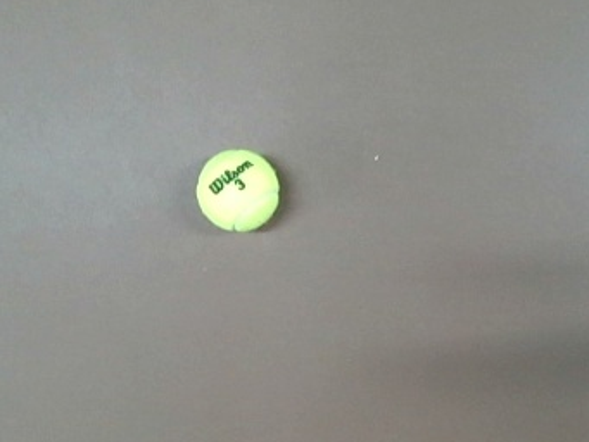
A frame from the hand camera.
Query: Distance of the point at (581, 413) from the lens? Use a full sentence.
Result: The distance between the lens and the point at (581, 413) is 60 cm.
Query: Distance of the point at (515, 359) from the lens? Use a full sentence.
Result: The distance between the lens and the point at (515, 359) is 60 cm.
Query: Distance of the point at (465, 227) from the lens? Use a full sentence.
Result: The distance between the lens and the point at (465, 227) is 60 cm.
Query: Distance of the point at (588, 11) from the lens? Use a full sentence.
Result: The distance between the lens and the point at (588, 11) is 59 cm.
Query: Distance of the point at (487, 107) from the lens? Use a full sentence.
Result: The distance between the lens and the point at (487, 107) is 60 cm.
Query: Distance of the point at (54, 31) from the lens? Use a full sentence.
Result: The distance between the lens and the point at (54, 31) is 62 cm.
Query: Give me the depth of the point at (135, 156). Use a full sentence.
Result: From the viewpoint of this photo, the point at (135, 156) is 62 cm away.
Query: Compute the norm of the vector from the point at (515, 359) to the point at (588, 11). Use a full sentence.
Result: The direct distance between the point at (515, 359) and the point at (588, 11) works out to 31 cm.
